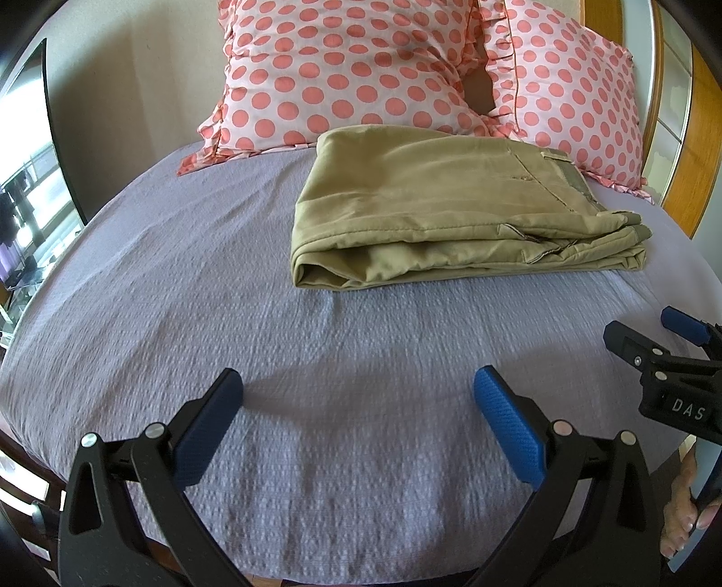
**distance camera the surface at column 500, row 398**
Roughly 84 millimetres

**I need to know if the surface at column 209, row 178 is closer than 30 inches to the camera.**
Yes

